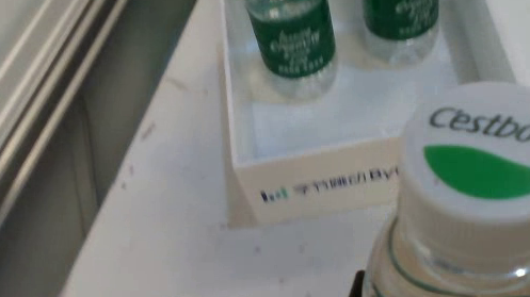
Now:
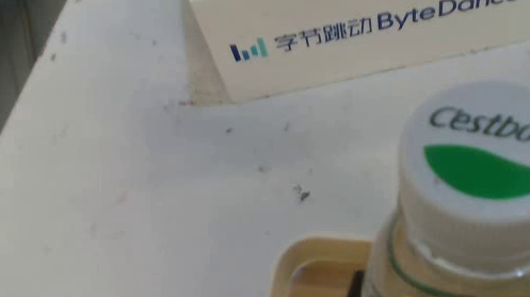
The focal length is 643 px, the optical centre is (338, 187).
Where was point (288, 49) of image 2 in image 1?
[303, 193]
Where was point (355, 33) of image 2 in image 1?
[353, 182]
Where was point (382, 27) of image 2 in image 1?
[373, 178]
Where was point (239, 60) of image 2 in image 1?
[266, 200]
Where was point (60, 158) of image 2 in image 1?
[129, 268]
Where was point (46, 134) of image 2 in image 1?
[118, 249]
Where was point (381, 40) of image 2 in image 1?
[373, 186]
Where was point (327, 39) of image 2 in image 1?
[333, 186]
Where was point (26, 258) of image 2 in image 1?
out of view
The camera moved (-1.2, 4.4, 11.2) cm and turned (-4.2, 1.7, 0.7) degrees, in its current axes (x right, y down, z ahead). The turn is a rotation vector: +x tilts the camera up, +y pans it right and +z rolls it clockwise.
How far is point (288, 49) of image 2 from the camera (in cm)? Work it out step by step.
Same point in image 1: (303, 193)
Lens distortion: small
With the camera's turn undone = (303, 193) rotated by (4.2, -1.7, -0.7) degrees = (284, 146)
Disparity in y = 146 - 49 = 97 px
Pixels from centre = 146 - 187 = -41 px
Depth = (focal length * move down - pixels from centre * move ahead) / disparity = (643 * 4.4 - (-41) * 11.2) / 97 = (2829.2 - (-459.2)) / 97 = 3288.4 / 97 = 33.9 cm
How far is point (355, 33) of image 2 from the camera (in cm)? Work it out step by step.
Same point in image 1: (353, 182)
Lens distortion: small
With the camera's turn undone = (353, 182) rotated by (4.2, -1.7, -0.7) degrees = (334, 135)
Disparity in y = 135 - 33 = 102 px
Pixels from centre = 135 - 187 = -52 px
Depth = (focal length * move down - pixels from centre * move ahead) / disparity = (643 * 4.4 - (-52) * 11.2) / 102 = (2829.2 - (-582.4)) / 102 = 3411.6 / 102 = 33.4 cm
